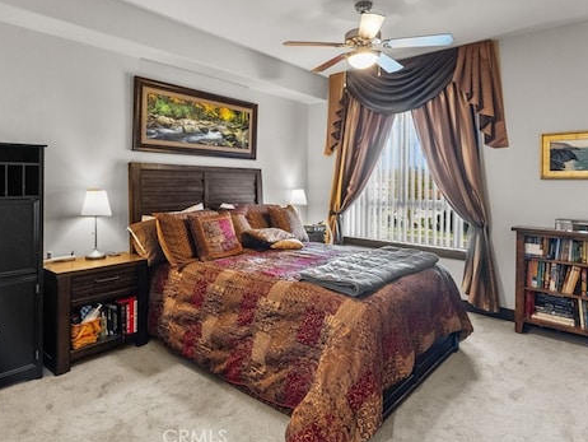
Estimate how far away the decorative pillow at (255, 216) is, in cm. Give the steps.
Endpoints: (236, 211), (268, 211)
Actual size ≈ 34.3 cm
Apparent size = 268 − 236 = 32 px
Focal length ≈ 390 px
Distance = focal length × actual size / apparent size = 390 × 34.3 / 32 = 418.0 cm
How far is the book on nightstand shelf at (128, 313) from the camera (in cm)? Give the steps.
Endpoints: (126, 297), (130, 335)
Actual size ≈ 31.3 cm
Apparent size = √((130 − 126)² + (335 − 297)²) = 38 px
Distance = focal length × actual size / apparent size = 390 × 31.3 / 38 = 321.2 cm
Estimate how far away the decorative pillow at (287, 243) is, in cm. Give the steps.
Endpoints: (270, 245), (303, 245)
Actual size ≈ 31.7 cm
Apparent size = 303 − 270 = 33 px
Distance = focal length × actual size / apparent size = 390 × 31.7 / 33 = 374.6 cm
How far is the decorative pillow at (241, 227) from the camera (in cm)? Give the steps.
Endpoints: (236, 211), (239, 240)
Actual size ≈ 28.2 cm
Apparent size = √((239 − 236)² + (240 − 211)²) = 29 px
Distance = focal length × actual size / apparent size = 390 × 28.2 / 29 = 379.2 cm
